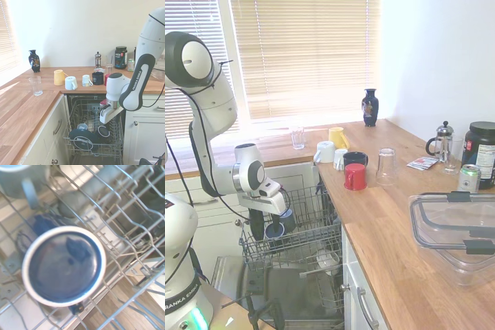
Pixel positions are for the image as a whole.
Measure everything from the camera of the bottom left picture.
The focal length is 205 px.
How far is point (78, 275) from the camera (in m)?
0.208
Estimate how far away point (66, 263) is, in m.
0.204
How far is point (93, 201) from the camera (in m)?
0.304
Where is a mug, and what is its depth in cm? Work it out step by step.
Location: (64, 265)
Edge pixels: (27, 289), (101, 242)
Apparent span = √((101 - 27)² + (289 - 242)²) = 88 px
True span ≈ 8.3 cm
Depth = focal length × true span / apparent span = 205 × 8.3 / 88 = 19.3 cm
